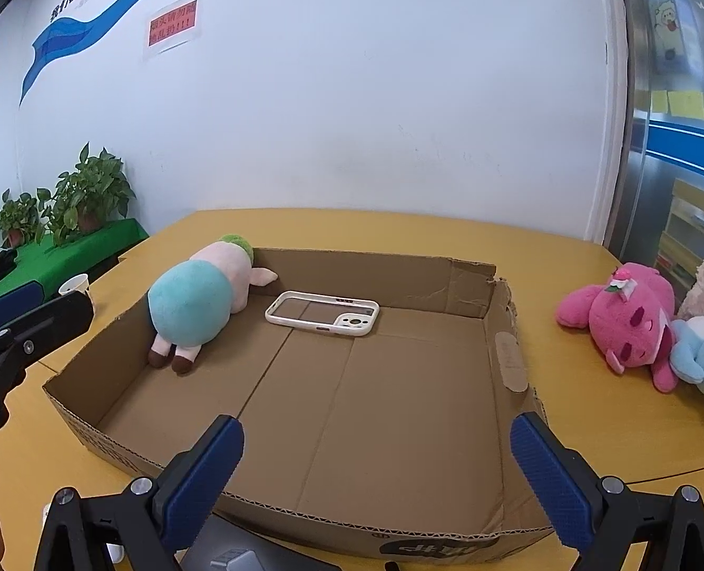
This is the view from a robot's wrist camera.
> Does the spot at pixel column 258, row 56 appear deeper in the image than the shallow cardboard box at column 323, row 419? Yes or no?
Yes
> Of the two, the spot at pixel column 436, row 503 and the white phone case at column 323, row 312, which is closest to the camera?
The nearer one is the spot at pixel column 436, row 503.
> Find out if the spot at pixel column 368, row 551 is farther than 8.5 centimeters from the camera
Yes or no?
Yes
